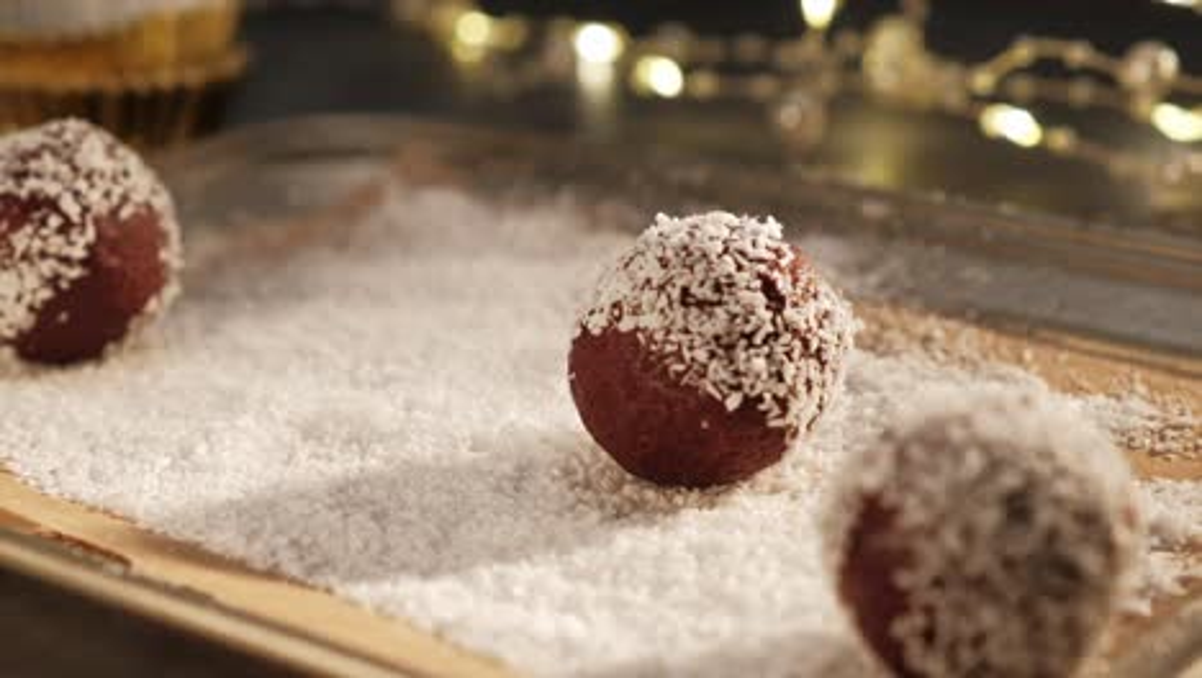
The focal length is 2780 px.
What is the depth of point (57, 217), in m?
0.347
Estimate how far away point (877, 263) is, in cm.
38.5
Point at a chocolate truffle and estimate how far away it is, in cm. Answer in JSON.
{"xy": [707, 350], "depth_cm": 30.8}
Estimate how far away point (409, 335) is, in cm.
37.1
